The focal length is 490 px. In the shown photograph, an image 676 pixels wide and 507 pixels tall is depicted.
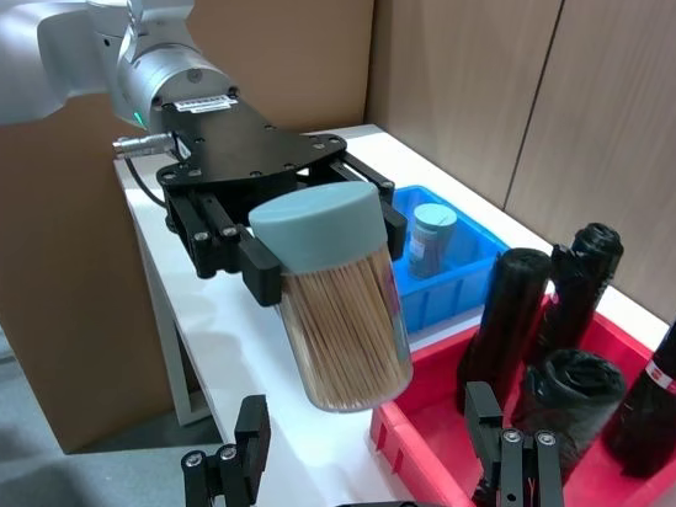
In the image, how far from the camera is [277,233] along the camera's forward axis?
0.165 meters

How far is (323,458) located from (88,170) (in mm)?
602

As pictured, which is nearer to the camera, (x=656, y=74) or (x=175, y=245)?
(x=656, y=74)

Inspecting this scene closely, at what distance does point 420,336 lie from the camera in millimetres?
512

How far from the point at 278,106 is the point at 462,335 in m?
0.628

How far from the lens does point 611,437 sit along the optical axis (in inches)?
15.65

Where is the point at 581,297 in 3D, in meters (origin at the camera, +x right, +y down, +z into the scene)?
(0.208, 0.037, 0.404)

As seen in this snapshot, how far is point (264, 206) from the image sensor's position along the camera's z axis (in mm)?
187

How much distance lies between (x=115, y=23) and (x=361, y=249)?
25.1 cm

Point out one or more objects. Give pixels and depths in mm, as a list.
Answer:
- jar (340, 294): 169 mm

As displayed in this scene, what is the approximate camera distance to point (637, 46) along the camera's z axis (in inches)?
19.92

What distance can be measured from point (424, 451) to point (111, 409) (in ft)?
3.083

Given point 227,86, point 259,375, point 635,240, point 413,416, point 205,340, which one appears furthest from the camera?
point 635,240

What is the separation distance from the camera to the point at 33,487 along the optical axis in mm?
1019

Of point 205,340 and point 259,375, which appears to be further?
point 205,340

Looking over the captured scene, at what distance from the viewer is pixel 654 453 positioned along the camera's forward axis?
373mm

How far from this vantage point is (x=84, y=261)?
2.753 feet

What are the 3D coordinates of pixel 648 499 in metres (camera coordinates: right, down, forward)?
(0.199, 0.158, 0.302)
